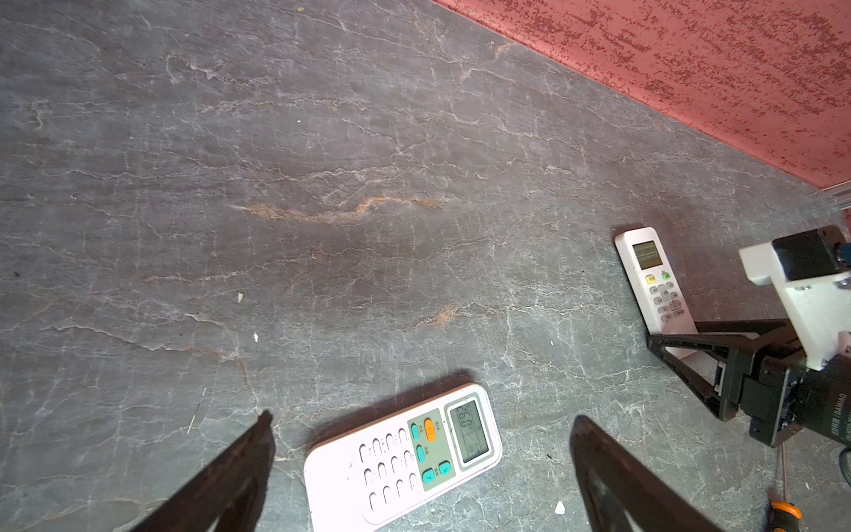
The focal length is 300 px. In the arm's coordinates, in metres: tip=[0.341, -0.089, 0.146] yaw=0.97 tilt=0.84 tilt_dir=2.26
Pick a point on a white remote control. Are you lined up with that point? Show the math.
White remote control: at (373, 473)
Spot straight below the gripper: (363, 402)
Error right in the picture ≈ 0.006 m
Error up in the picture ≈ -0.039 m
Picture right, in the arm's axes = (cos(yaw), sin(yaw)) = (cos(0.97), sin(0.97)) = (0.565, 0.825)
Picture up, in the arm's axes = (-sin(yaw), cos(yaw)) = (-0.825, 0.565)
Move = error right × picture right + error up × picture up = 0.006 × (0.565, 0.825) + (-0.039) × (-0.825, 0.565) = (0.036, -0.017) m
New position = tip + move = (0.341, -0.089) + (0.036, -0.017) = (0.377, -0.106) m
Length of the move = √(0.036² + (-0.017)²) = 0.040 m
Lined up (within 0.02 m)? 0.040 ≥ 0.02, so no
